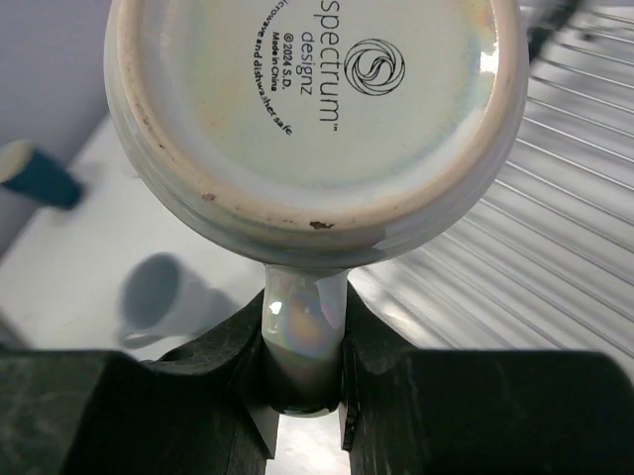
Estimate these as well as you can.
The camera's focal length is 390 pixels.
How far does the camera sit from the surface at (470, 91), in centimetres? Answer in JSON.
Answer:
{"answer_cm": 8.1}
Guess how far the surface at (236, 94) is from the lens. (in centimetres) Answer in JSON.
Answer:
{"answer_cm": 7.9}
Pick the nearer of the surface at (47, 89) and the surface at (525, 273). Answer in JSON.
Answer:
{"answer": "surface at (525, 273)"}
